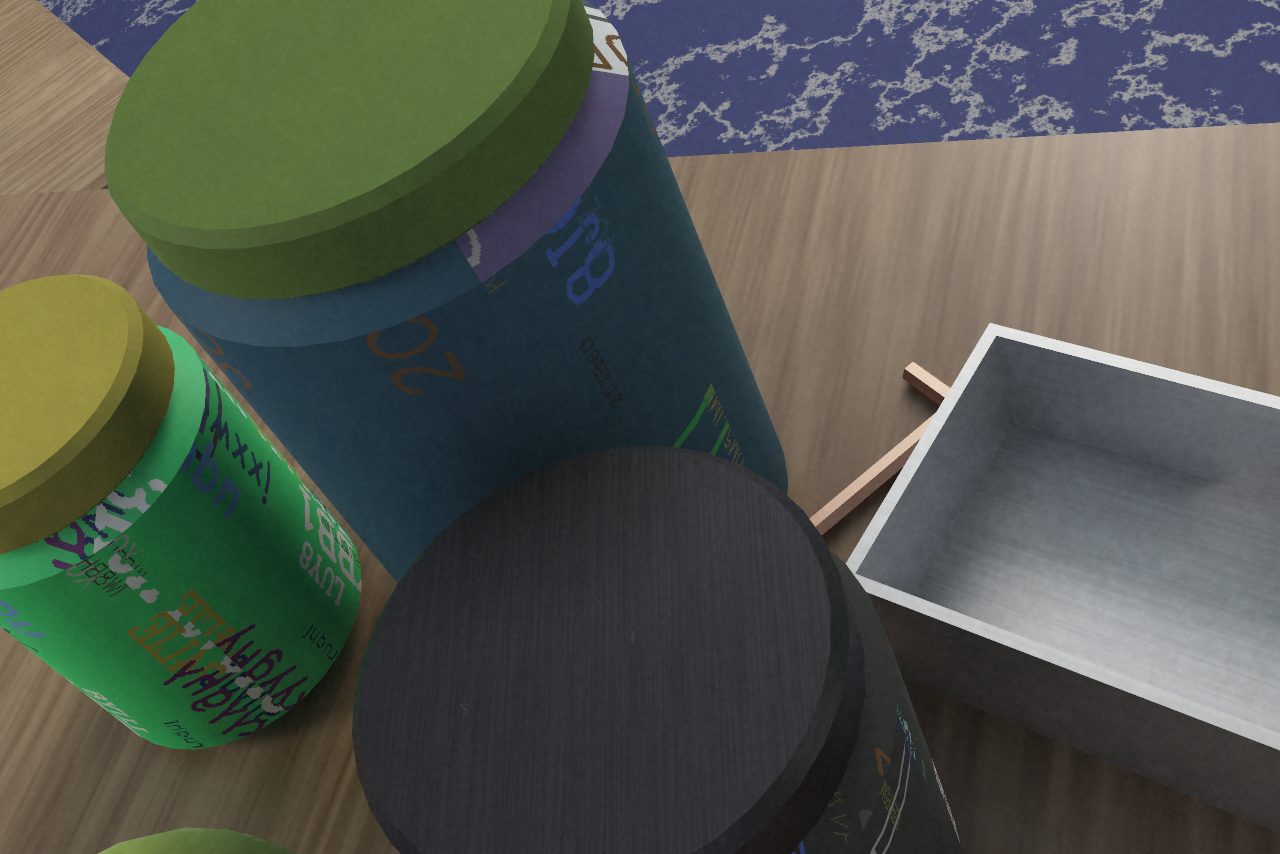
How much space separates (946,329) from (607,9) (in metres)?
1.524

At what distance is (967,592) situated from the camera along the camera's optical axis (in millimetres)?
293

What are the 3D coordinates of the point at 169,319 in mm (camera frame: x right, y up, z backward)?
(-139, 32, -432)

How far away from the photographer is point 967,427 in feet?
0.963

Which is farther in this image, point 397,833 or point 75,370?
point 75,370

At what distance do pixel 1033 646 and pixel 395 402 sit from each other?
115 millimetres

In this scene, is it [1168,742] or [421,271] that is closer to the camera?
[421,271]

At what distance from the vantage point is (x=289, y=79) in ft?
0.756

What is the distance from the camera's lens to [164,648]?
295 mm

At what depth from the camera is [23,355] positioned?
28.2 centimetres

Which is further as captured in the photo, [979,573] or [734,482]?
[979,573]

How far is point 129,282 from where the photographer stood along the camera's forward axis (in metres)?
0.450

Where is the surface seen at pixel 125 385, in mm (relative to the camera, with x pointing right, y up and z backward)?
(-95, 8, -269)

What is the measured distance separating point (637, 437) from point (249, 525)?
91 millimetres

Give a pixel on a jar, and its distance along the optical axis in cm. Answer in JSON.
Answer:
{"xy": [429, 247], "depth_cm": 21.4}

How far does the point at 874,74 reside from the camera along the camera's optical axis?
1.554 m

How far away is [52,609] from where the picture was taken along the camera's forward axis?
0.915ft
